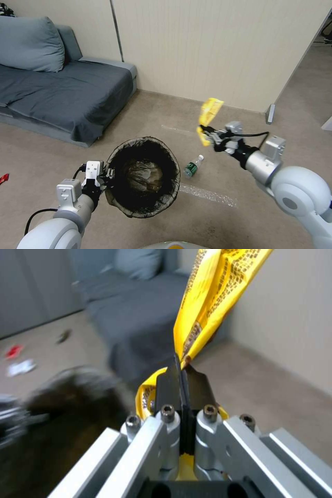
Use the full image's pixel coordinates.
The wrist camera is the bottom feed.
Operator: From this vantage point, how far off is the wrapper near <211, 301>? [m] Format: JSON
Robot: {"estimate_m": 0.12}
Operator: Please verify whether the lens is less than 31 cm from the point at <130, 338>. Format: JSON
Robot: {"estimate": false}
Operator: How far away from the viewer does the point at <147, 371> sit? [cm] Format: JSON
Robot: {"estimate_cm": 78}
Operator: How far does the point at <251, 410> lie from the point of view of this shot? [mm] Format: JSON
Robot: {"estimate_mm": 694}
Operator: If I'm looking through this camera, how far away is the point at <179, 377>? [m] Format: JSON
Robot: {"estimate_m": 0.13}
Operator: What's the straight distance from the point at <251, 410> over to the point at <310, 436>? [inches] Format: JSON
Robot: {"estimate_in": 8}
